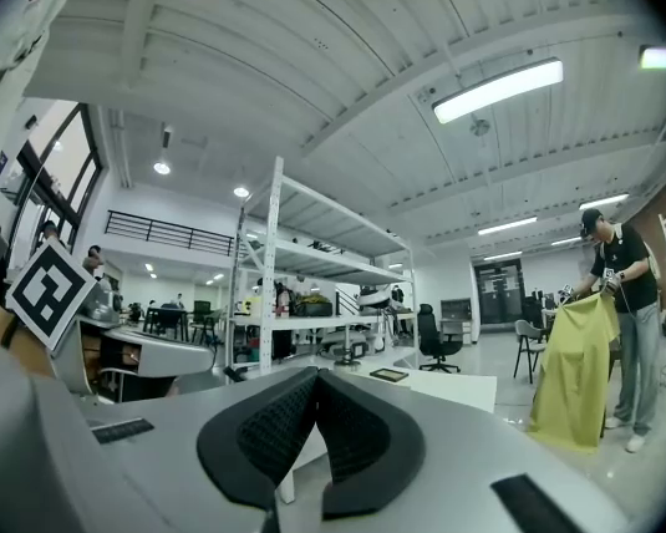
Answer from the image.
Which sits further from the lens, pixel (x=447, y=208) or pixel (x=351, y=229)? -> pixel (x=447, y=208)
Along the viewing direction, how far away is pixel (x=203, y=269)? I need it in feet. Roughly is fine. -> 17
Which of pixel (x=362, y=386) or pixel (x=489, y=272) is the shorter distance from the camera? -> pixel (x=362, y=386)
I want to know how far pixel (x=290, y=137) is from the camera. I need it in feet. Roughly is fine. -> 6
